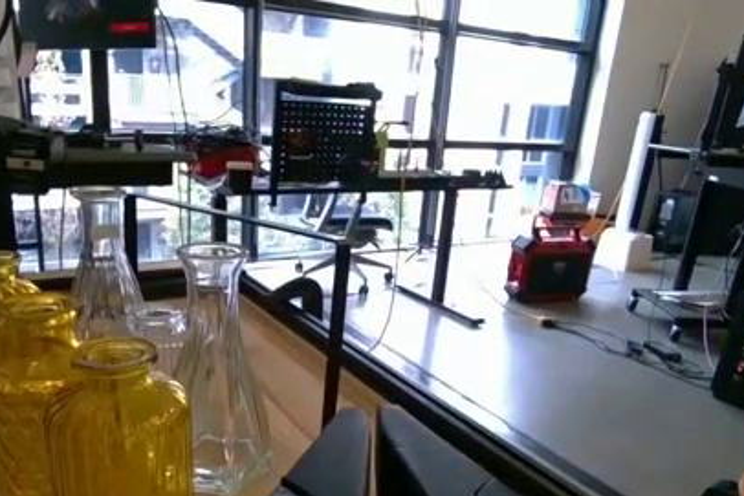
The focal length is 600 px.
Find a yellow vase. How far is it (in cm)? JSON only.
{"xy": [116, 418], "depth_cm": 24.6}
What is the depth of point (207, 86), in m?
3.557
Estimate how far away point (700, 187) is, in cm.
382.1
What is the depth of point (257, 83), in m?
3.674
